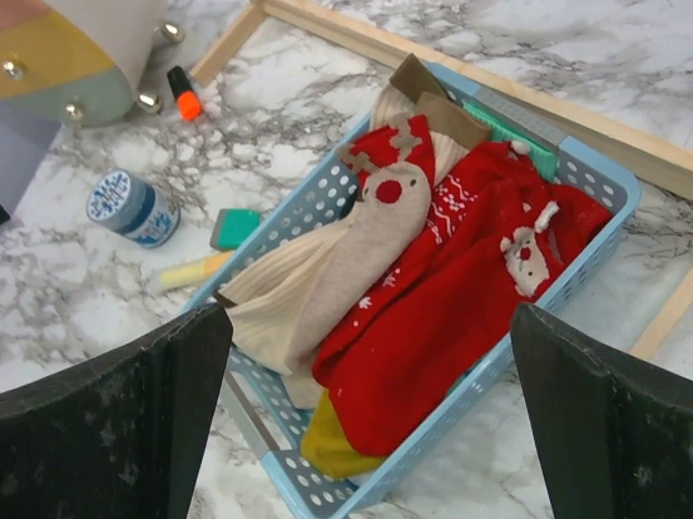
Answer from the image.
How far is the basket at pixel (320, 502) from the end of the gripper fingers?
~0.219 meters
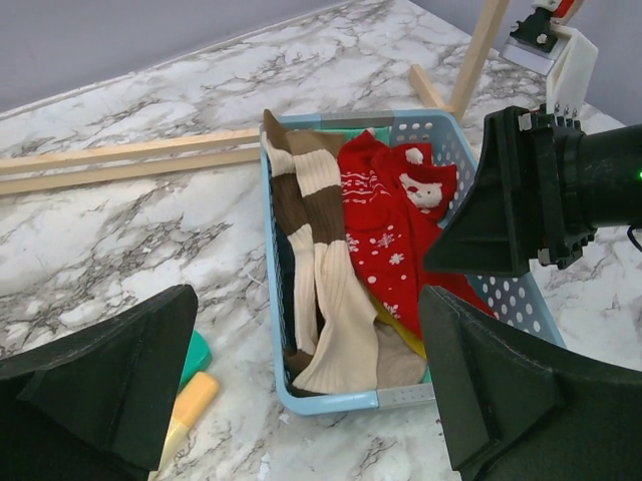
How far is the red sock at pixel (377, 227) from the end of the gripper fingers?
~0.223 meters
